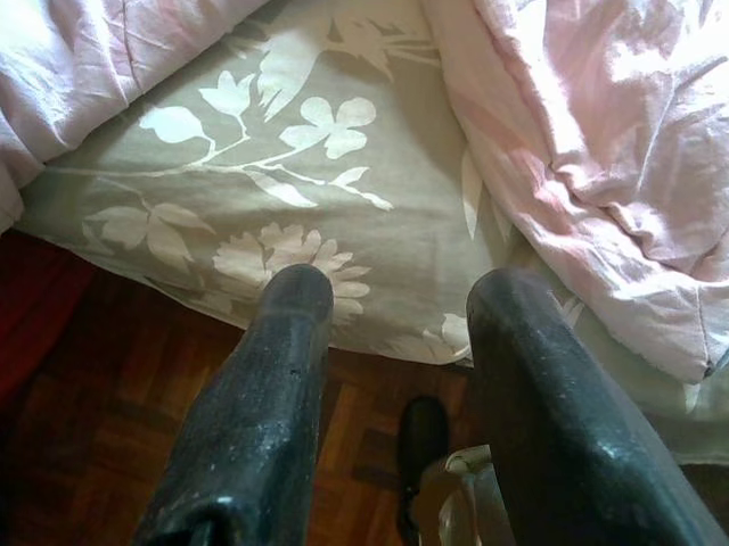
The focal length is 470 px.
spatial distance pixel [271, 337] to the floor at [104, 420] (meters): 0.738
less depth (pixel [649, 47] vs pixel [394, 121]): pixel [649, 47]
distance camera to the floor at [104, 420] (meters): 0.675
